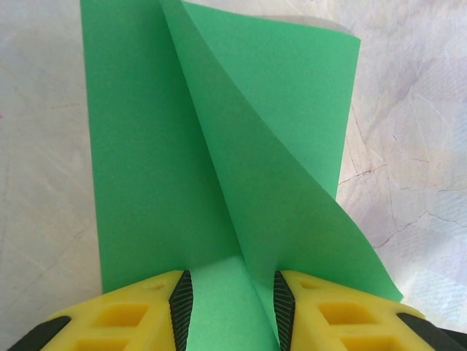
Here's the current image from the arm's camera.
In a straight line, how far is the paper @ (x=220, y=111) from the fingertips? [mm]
roughly 55 millimeters
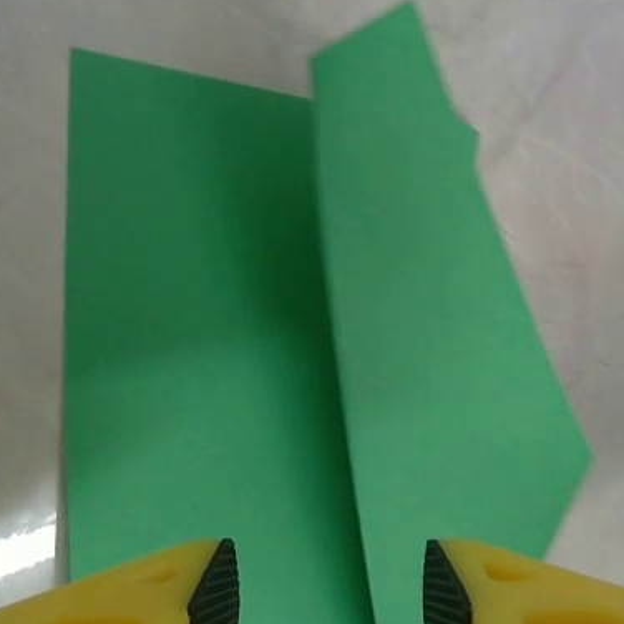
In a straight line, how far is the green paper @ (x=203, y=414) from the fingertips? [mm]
roughly 40 millimeters
